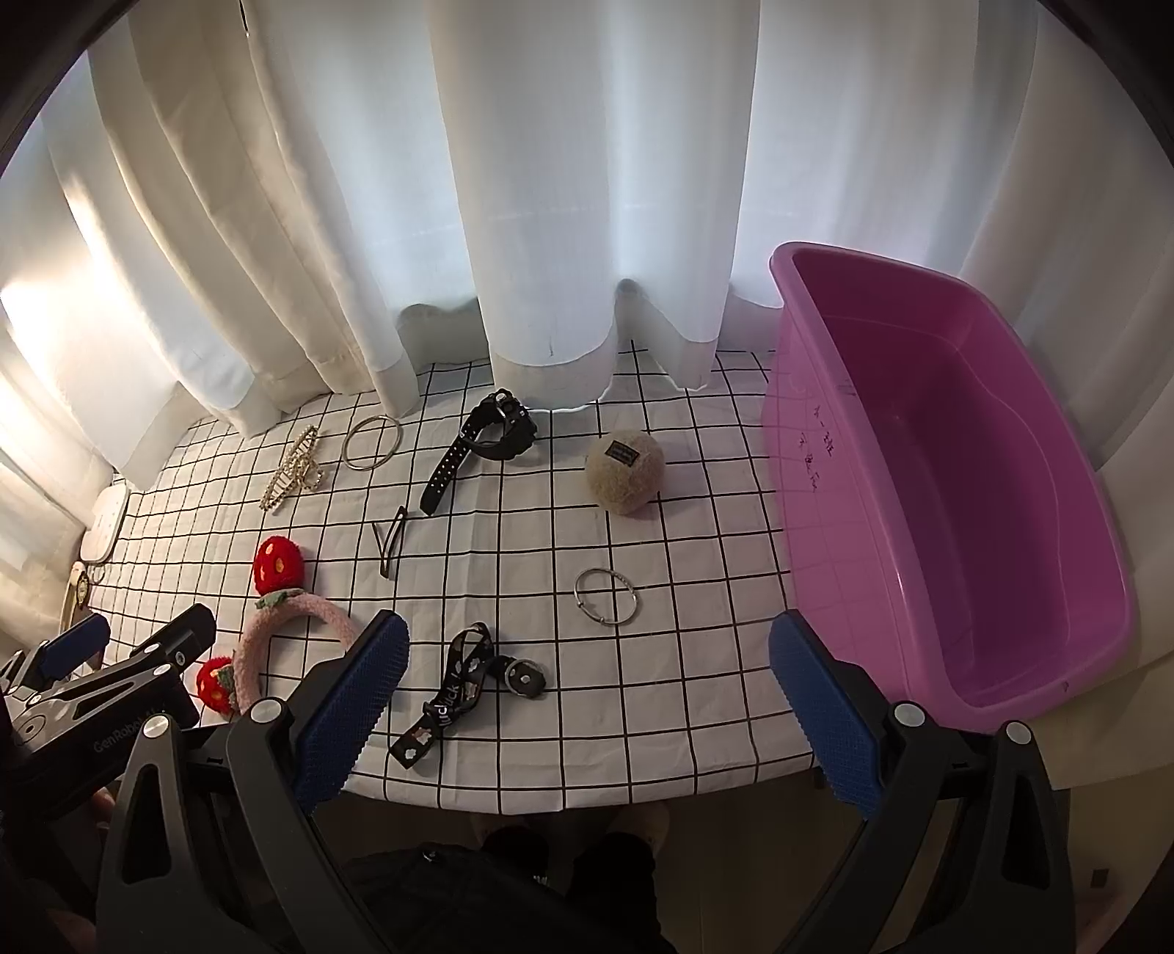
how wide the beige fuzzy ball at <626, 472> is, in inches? In reality, the beige fuzzy ball at <626, 472> is 2.8in wide.
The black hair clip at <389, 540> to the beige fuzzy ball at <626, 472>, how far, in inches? The 3D distance between the black hair clip at <389, 540> and the beige fuzzy ball at <626, 472> comes to 8.9in.
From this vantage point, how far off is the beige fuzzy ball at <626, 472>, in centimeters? The range from the camera to the beige fuzzy ball at <626, 472> is 36.9cm.
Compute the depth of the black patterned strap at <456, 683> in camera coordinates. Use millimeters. From the viewpoint of this photo, the black patterned strap at <456, 683> is 314mm away.
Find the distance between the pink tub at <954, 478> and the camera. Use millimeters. The camera sees the pink tub at <954, 478> at a depth of 359mm.
